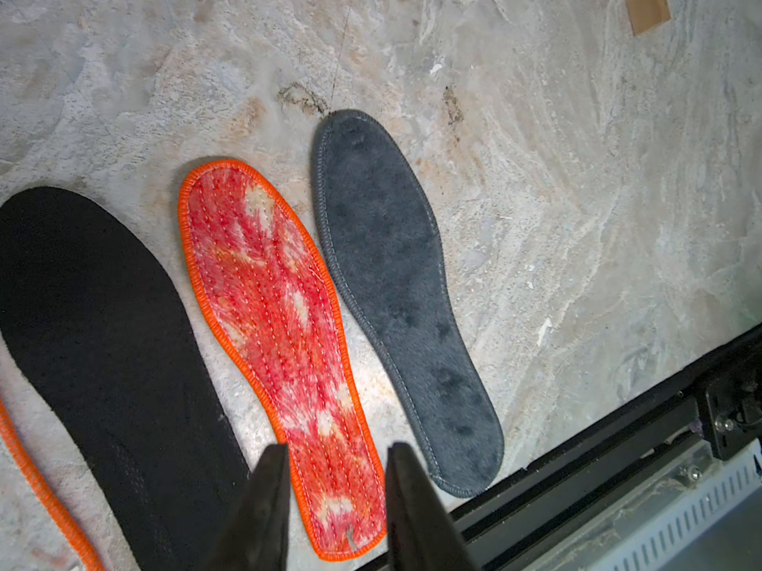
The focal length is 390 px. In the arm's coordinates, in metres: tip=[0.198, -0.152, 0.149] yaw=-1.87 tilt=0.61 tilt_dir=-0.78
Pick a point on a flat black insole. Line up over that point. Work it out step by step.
Flat black insole: pixel (102, 337)
Spot straight below the gripper: (262, 350)
Error right in the picture ≈ -0.083 m
Error up in the picture ≈ 0.011 m
Picture right, in the arm's axes = (cos(yaw), sin(yaw)) = (cos(-1.87), sin(-1.87)) = (-0.295, -0.956)
Picture up, in the arm's axes = (-sin(yaw), cos(yaw)) = (0.956, -0.295)
Move = error right × picture right + error up × picture up = -0.083 × (-0.295, -0.956) + 0.011 × (0.956, -0.295) = (0.035, 0.076) m
Goal = tip + move = (0.198, -0.152) + (0.035, 0.076) = (0.233, -0.076) m
Distance to move = √(0.035² + 0.076²) = 0.084 m
Lined up before moving (within 0.02 m)? 0.084 ≥ 0.02, so no
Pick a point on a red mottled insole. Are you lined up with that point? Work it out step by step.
Red mottled insole: pixel (280, 320)
Spot straight below the gripper: (262, 350)
Error right in the picture ≈ 0.010 m
Error up in the picture ≈ 0.016 m
Picture right, in the arm's axes = (cos(yaw), sin(yaw)) = (cos(-1.87), sin(-1.87)) = (-0.295, -0.956)
Picture up, in the arm's axes = (-sin(yaw), cos(yaw)) = (0.956, -0.295)
Move = error right × picture right + error up × picture up = 0.010 × (-0.295, -0.956) + 0.016 × (0.956, -0.295) = (0.012, -0.014) m
Goal = tip + move = (0.198, -0.152) + (0.012, -0.014) = (0.210, -0.166) m
Distance to move = √(0.012² + (-0.014)²) = 0.018 m
Lined up (within 0.02 m)? 0.018 < 0.02, so yes
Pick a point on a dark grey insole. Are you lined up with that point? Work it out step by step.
Dark grey insole: pixel (392, 280)
Spot straight below the gripper: (262, 350)
Error right in the picture ≈ 0.084 m
Error up in the picture ≈ 0.037 m
Picture right, in the arm's axes = (cos(yaw), sin(yaw)) = (cos(-1.87), sin(-1.87)) = (-0.295, -0.956)
Picture up, in the arm's axes = (-sin(yaw), cos(yaw)) = (0.956, -0.295)
Move = error right × picture right + error up × picture up = 0.084 × (-0.295, -0.956) + 0.037 × (0.956, -0.295) = (0.011, -0.091) m
Goal = tip + move = (0.198, -0.152) + (0.011, -0.091) = (0.209, -0.243) m
Distance to move = √(0.011² + (-0.091)²) = 0.092 m
Lined up (within 0.02 m)? 0.092 ≥ 0.02, so no
